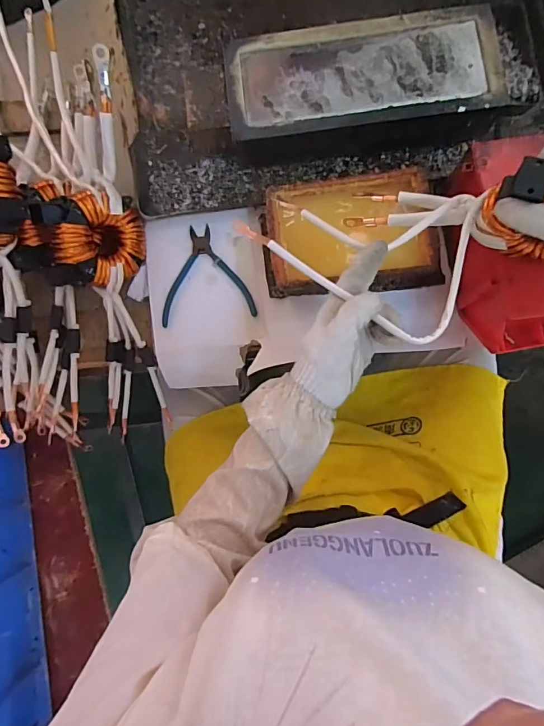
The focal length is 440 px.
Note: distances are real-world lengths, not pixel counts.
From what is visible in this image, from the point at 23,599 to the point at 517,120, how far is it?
0.982 m

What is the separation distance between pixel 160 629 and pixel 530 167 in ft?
1.400

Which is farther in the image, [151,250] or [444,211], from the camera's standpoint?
[151,250]

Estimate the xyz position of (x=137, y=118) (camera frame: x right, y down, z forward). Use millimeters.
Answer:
(-188, -342, 599)

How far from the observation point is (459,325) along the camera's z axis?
0.551 metres

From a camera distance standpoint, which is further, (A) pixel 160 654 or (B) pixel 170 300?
(B) pixel 170 300

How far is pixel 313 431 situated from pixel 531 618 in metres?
0.202

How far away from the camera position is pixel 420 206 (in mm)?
475

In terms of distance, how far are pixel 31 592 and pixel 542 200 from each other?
2.714 ft

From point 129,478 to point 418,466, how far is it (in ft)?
2.142

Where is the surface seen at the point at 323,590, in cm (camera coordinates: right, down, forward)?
(2.9, 12.6, 25.5)

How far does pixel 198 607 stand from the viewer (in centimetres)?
30.8

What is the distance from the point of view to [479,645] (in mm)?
236

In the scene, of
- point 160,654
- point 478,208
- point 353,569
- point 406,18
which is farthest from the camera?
point 406,18

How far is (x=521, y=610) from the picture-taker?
0.256m

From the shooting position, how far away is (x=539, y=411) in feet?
4.285

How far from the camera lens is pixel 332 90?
0.527 meters

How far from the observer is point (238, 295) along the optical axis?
23.42 inches

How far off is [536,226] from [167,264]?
0.446m

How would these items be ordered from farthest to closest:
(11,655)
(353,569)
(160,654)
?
1. (11,655)
2. (353,569)
3. (160,654)

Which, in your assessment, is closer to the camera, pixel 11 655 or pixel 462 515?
pixel 462 515

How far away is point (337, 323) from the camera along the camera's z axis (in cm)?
38.5

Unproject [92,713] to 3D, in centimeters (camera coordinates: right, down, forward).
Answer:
(-8.3, 16.2, 22.0)
